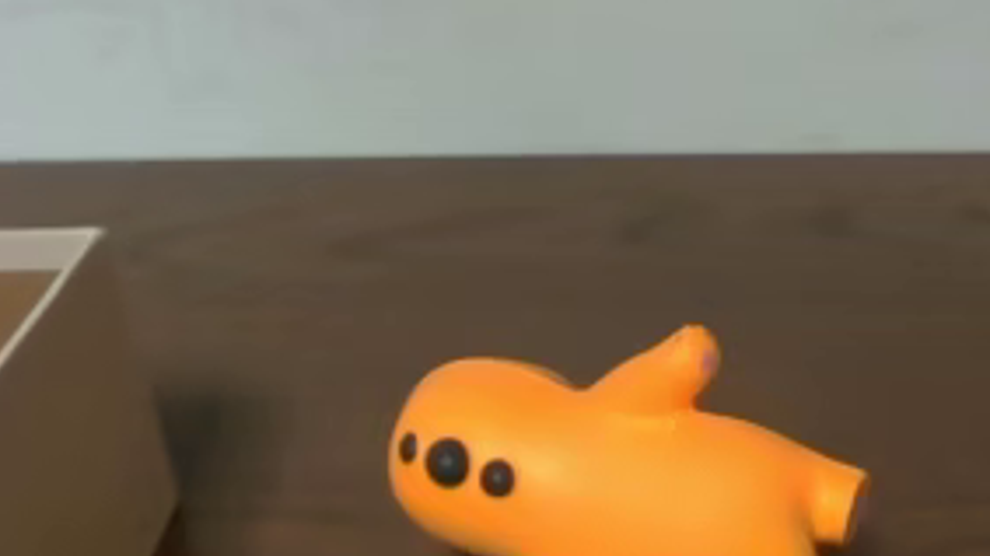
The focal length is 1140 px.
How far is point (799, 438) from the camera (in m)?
0.40
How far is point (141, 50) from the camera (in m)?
0.59
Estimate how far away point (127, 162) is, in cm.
62.9
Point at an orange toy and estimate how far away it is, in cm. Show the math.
Pixel: (659, 512)
Endpoints: (456, 545), (862, 489)
Size in the image = √((862 − 456)² + (545 − 489)²) = 410 px
Real size ≈ 11.3 cm
Depth = focal length × real size ÷ size in the image = 1140 × 11.3 ÷ 410 = 31.4 cm
